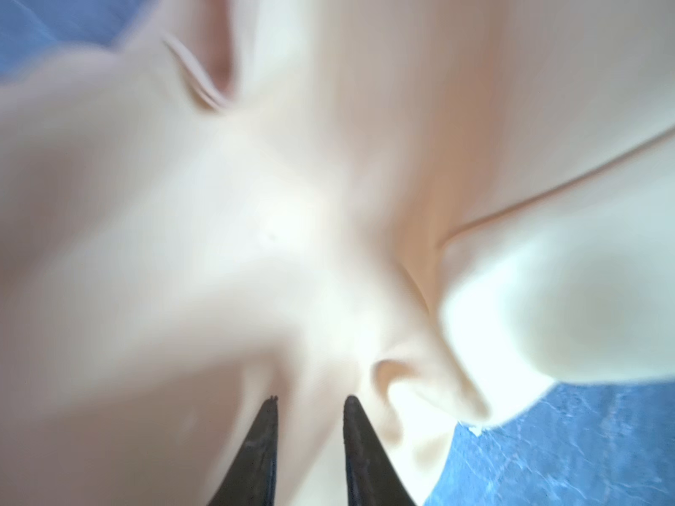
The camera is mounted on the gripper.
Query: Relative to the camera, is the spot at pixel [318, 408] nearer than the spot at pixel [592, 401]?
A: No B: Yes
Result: B
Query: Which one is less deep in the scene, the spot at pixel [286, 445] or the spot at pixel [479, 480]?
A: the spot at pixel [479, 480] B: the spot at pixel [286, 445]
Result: B
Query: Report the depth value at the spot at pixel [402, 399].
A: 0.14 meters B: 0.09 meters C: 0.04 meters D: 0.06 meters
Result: A
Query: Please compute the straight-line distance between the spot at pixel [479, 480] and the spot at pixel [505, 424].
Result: 0.03 meters
